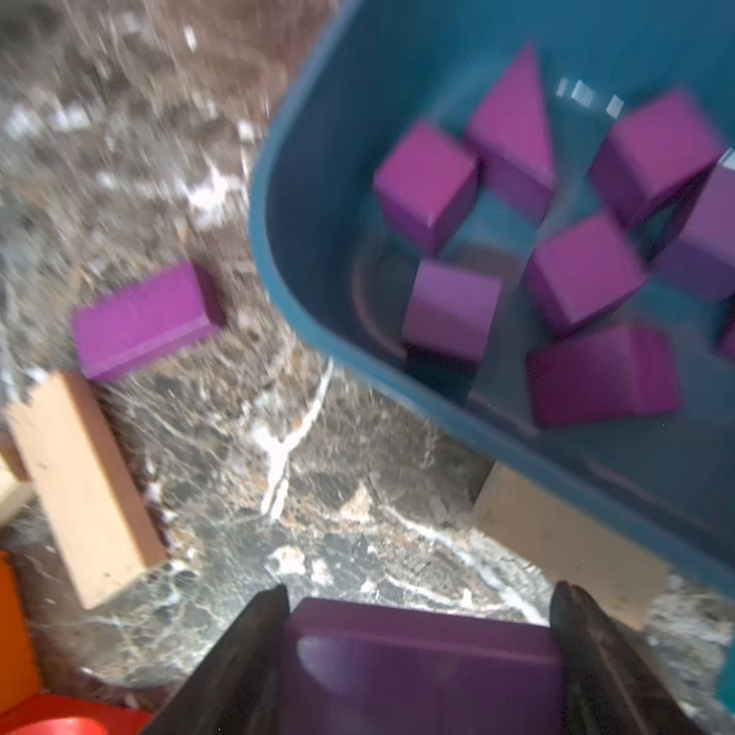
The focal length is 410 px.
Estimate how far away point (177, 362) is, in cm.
18.8
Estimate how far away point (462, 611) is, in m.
0.16
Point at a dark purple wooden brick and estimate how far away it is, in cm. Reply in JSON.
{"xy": [584, 274], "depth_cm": 14.3}
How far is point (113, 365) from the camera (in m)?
0.18
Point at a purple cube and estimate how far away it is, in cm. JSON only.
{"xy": [599, 376], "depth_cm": 14.3}
